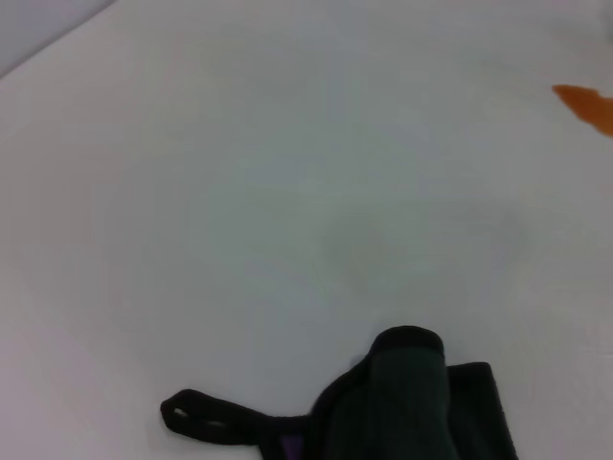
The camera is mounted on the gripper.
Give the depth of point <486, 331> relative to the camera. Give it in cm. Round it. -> 26
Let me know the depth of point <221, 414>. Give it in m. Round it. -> 0.23
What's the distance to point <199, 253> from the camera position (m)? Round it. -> 0.29
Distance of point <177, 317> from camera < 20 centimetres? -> No
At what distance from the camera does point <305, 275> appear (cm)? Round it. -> 28
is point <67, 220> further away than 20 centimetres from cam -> Yes
